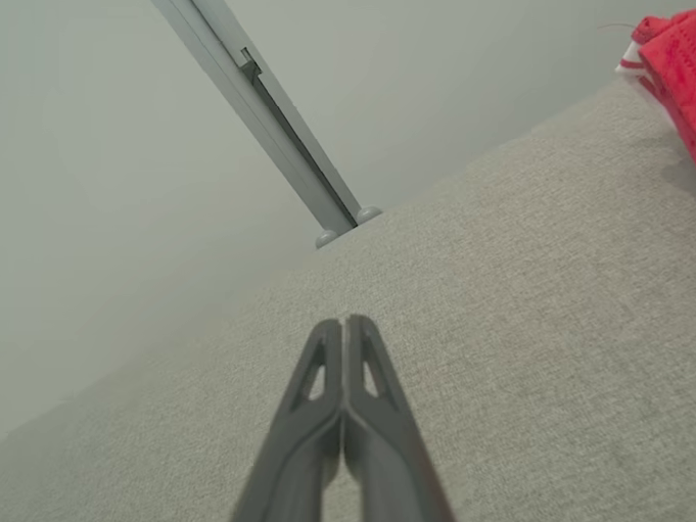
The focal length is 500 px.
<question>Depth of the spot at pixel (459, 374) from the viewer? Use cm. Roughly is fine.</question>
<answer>21</answer>
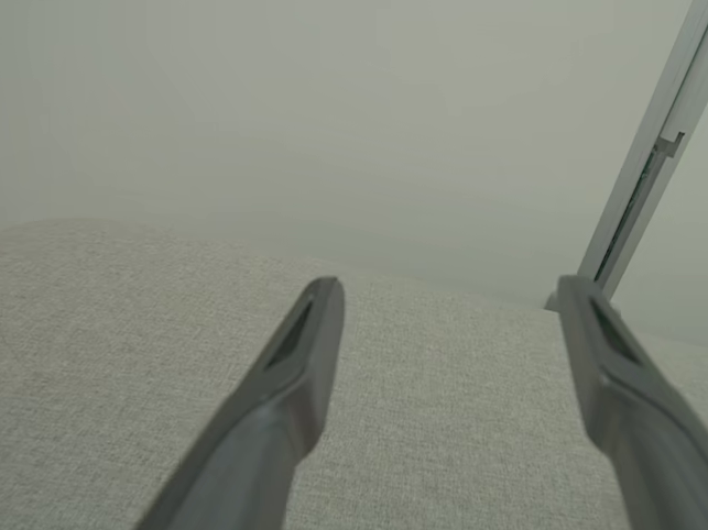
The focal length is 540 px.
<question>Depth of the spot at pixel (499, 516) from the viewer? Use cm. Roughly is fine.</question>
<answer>24</answer>
